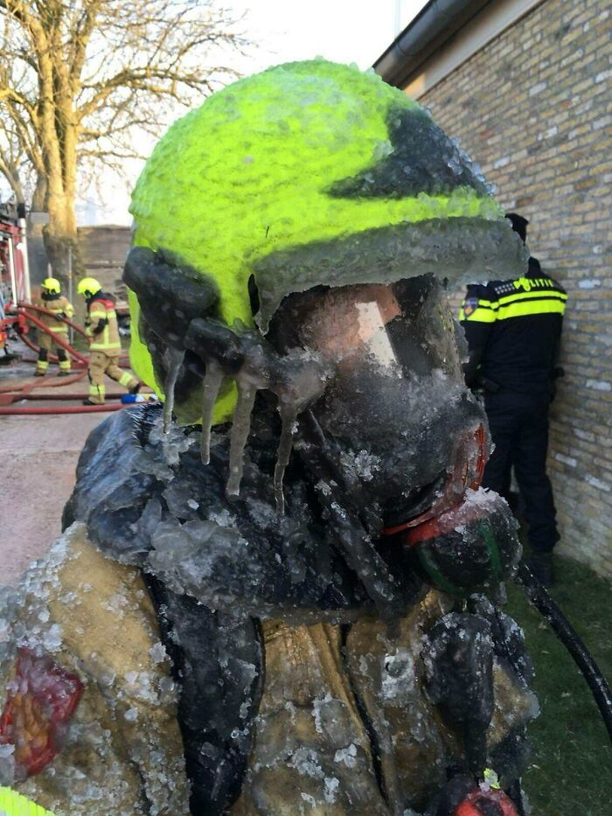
Judging from the image, the frozen face mask is about 22.4 centimeters long.
The real-world width of the frozen face mask is close to 14.7 centimeters.
Measured point to point, the frozen face mask seen at 390,393 and the helmet brim seen at 392,259 are 13.4 centimeters apart.
